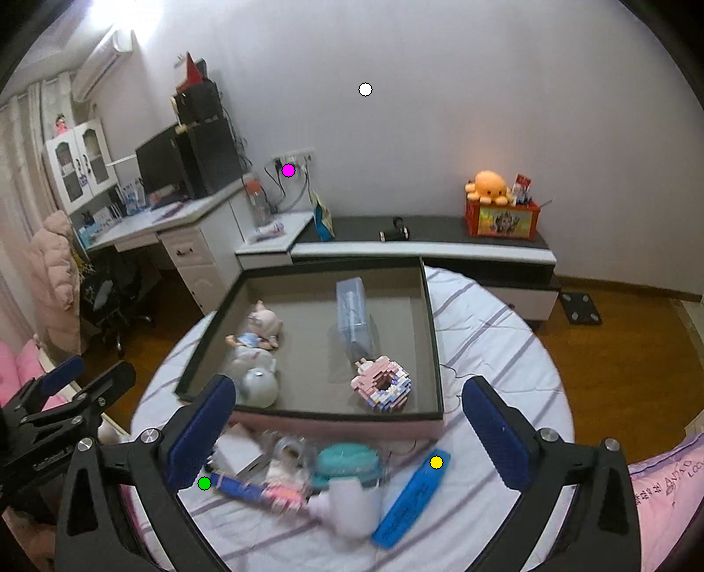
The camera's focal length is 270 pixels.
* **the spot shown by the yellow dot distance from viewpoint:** 197 millimeters
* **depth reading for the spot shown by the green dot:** 211 millimeters
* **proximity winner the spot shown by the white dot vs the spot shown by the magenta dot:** The spot shown by the white dot
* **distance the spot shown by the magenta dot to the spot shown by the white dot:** 579 millimeters
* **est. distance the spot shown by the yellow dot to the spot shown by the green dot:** 236 millimeters
